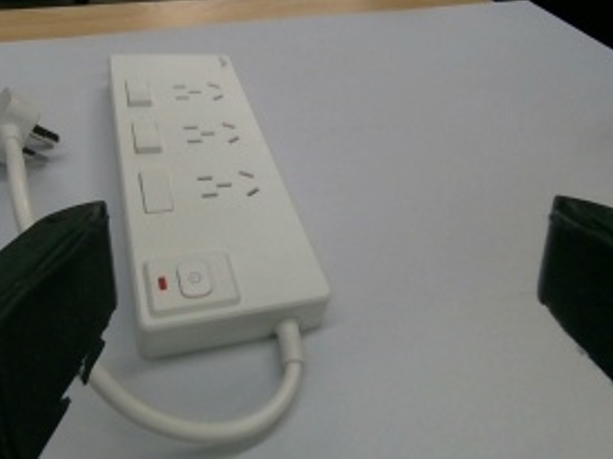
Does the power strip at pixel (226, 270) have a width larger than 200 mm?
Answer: no
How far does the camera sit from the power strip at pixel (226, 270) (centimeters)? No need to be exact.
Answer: 22 cm
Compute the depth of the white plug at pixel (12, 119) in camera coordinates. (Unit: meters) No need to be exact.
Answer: 0.25 m
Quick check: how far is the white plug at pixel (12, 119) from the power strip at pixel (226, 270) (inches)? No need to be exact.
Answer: 6 in
